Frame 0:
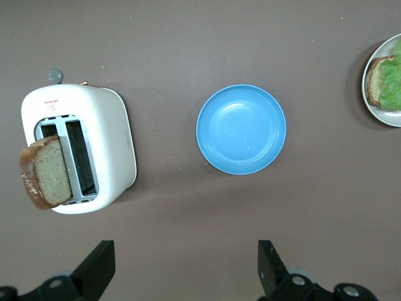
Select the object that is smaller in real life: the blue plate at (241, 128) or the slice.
The slice

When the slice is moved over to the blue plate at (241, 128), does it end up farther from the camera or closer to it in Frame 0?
Farther

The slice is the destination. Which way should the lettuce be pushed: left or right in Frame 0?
Left

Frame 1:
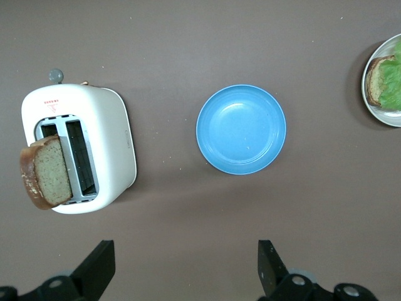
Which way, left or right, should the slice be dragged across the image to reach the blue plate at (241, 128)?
Right

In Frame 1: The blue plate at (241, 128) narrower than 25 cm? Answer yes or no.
Yes

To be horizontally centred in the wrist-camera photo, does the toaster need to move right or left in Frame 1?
Right

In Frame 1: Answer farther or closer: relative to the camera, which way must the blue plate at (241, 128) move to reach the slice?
Closer

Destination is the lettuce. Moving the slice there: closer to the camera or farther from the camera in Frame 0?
Farther

